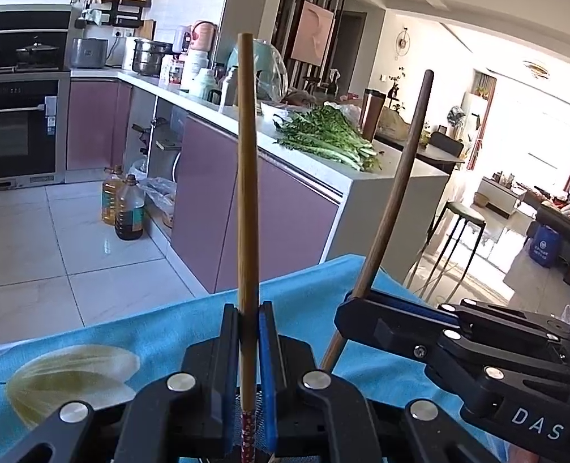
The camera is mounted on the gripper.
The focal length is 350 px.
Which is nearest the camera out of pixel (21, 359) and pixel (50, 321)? pixel (21, 359)
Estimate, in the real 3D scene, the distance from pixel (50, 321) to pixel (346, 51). approx. 4.25 m
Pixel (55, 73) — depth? approx. 1.63 m
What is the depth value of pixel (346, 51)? approx. 3.97 m
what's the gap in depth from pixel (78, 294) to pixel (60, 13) approx. 0.44 m
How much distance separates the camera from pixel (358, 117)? approx. 1.21 m
